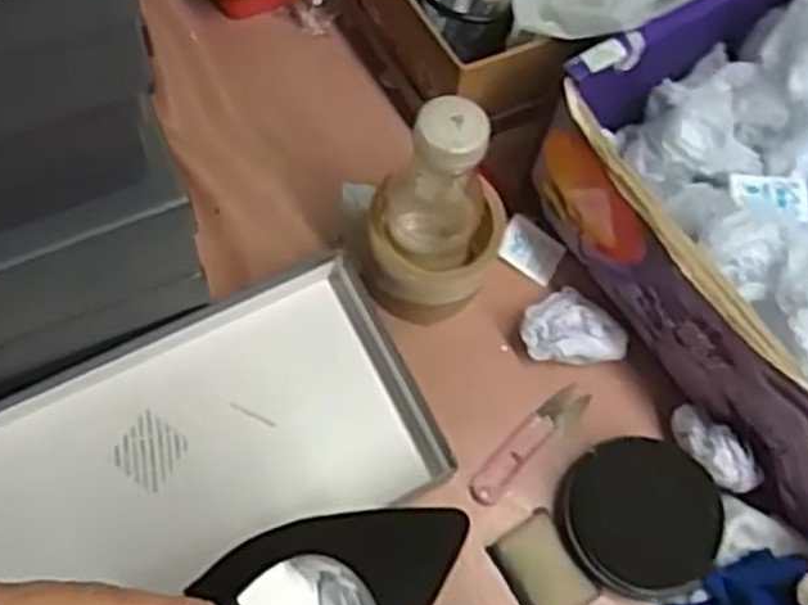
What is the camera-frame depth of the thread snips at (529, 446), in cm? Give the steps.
Edge pixels: (471, 498), (582, 391)
Physical size across the line of sight ≈ 10.0 cm
Apparent size = sqrt((582 - 471)^2 + (498 - 391)^2) = 154 px
Focal length ≈ 930 px
Depth = focal length * physical size / apparent size = 930 * 10.0 / 154 = 60.4 cm
